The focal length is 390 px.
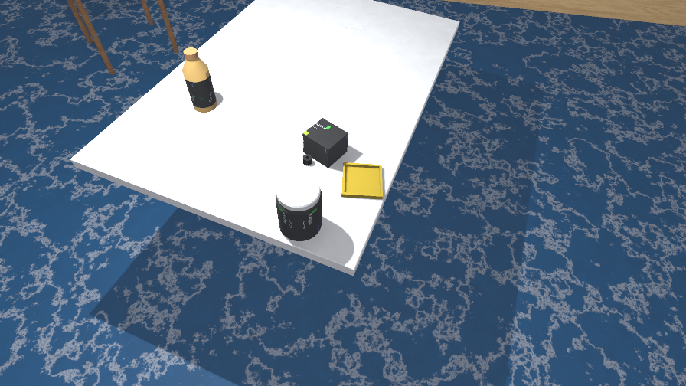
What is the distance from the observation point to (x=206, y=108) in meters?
1.000

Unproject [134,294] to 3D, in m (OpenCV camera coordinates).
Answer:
(-0.769, 0.374, 1.442)

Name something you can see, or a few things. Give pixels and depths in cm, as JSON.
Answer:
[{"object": "tray", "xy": [362, 181], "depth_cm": 89.2}, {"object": "bottle", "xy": [198, 82], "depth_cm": 93.7}, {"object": "box", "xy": [325, 142], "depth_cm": 87.6}, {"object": "jar", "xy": [298, 207], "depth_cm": 69.8}]

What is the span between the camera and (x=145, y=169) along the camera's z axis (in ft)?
2.897

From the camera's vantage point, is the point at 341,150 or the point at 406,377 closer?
the point at 341,150

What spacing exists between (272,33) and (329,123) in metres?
0.523

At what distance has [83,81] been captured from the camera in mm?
2166

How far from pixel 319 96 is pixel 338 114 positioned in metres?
0.086

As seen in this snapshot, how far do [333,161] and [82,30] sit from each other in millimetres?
2256

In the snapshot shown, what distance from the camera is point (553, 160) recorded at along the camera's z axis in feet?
6.501

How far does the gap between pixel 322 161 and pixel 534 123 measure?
1.681 metres

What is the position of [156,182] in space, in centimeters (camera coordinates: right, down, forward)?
(-41.1, -2.3, 86.2)

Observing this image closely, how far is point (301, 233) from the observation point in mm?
760

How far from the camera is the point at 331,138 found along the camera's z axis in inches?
34.88

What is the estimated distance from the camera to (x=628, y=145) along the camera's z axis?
2.078 m

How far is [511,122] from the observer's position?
2.145 m

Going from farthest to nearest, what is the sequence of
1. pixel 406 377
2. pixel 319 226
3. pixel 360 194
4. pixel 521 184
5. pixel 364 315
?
pixel 521 184 → pixel 364 315 → pixel 406 377 → pixel 360 194 → pixel 319 226
